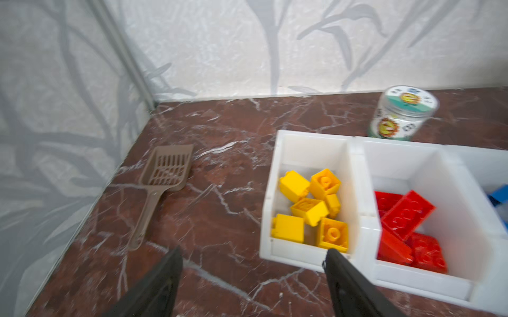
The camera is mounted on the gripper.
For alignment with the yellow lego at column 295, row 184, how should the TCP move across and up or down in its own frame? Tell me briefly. Move 7.0 centimetres right and 8.0 centimetres down.
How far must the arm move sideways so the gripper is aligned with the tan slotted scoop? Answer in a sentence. Compared with the fingertips, the tan slotted scoop sits off to the side by 18.1 centimetres left.
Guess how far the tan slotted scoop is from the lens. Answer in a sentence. From where the picture was taken, the tan slotted scoop is about 37.7 centimetres away.
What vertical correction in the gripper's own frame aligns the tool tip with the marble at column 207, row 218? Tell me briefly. Move the gripper 13.5 centimetres down.
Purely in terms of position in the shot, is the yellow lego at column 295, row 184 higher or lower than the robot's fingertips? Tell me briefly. The yellow lego at column 295, row 184 is higher in the shot.
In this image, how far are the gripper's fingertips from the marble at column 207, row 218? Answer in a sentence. Distance from the claw tips to the marble at column 207, row 218 is estimated at 22.6 centimetres.
